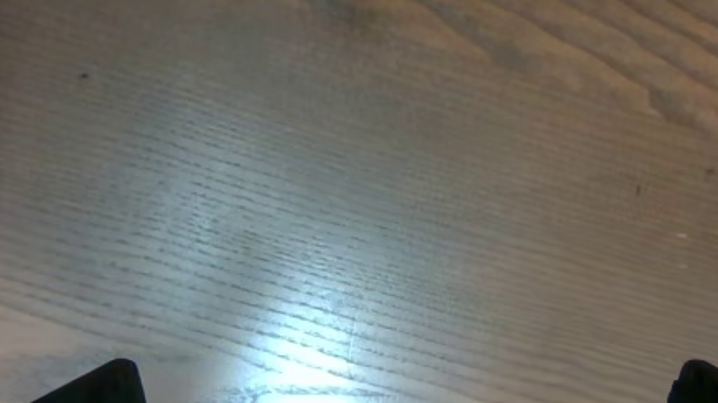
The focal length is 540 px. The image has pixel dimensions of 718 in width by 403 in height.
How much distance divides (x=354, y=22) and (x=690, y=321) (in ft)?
0.793

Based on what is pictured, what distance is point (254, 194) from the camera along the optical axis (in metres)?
0.258

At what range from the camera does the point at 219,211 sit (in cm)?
26.0

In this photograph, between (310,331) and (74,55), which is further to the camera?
(310,331)

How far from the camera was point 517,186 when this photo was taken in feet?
0.847

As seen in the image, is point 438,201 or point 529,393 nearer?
point 438,201

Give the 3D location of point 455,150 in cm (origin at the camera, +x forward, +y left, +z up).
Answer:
(25.2, -4.6, 2.4)

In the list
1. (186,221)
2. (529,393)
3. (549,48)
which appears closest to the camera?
(549,48)

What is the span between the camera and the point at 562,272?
272mm

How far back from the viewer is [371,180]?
0.256 metres

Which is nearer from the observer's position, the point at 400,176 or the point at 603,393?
the point at 400,176

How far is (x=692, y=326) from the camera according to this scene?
0.930 ft

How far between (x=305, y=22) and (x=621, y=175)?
0.169 metres

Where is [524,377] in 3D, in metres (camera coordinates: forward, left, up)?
(0.291, -0.093, -0.099)

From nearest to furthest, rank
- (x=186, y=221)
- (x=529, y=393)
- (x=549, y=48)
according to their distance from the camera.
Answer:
(x=549, y=48), (x=186, y=221), (x=529, y=393)

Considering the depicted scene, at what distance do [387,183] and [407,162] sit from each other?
0.046 feet

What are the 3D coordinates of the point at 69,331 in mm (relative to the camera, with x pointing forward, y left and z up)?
(278, 144, -65)

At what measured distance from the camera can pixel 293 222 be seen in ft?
0.861

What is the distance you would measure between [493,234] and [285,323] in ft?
0.379

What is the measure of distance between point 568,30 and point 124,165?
21.2 cm

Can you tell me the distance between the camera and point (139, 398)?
3.90 inches

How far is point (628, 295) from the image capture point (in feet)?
0.909

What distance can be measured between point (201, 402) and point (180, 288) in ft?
0.221
